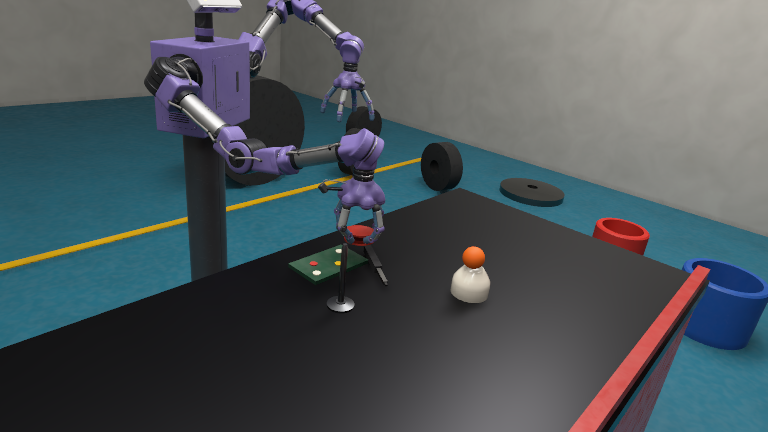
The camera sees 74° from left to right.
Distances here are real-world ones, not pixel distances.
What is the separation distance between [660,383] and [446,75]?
5.178 m

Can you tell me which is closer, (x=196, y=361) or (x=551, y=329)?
(x=196, y=361)

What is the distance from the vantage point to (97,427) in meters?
0.888

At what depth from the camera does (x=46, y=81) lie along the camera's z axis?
19.950 ft

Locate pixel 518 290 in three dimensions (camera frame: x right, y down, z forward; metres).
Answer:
(0.383, 0.212, 1.457)

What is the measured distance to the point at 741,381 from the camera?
2.618 metres

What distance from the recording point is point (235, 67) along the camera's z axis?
187.8 cm

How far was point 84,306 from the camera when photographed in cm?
264.3

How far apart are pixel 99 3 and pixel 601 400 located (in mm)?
7125

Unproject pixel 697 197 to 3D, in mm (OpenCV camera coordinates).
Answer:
(2939, -173, 4799)

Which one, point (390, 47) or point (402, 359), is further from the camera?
point (390, 47)

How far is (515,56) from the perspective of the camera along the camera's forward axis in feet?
18.610

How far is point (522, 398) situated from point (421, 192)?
364.8 cm

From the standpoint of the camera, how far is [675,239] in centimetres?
424.3

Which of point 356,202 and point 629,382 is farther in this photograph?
point 356,202

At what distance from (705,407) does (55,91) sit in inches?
278.69

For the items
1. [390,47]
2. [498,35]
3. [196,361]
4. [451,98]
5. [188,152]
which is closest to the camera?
[196,361]

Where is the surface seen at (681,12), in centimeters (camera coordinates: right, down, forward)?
(263.7, -180.4, 453.8)

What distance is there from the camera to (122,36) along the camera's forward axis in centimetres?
652.8

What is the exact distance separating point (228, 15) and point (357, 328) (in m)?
7.378

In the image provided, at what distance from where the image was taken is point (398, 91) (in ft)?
22.646

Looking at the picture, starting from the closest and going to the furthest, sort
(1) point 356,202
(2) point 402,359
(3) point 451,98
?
1. (2) point 402,359
2. (1) point 356,202
3. (3) point 451,98

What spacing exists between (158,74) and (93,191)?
287.9cm
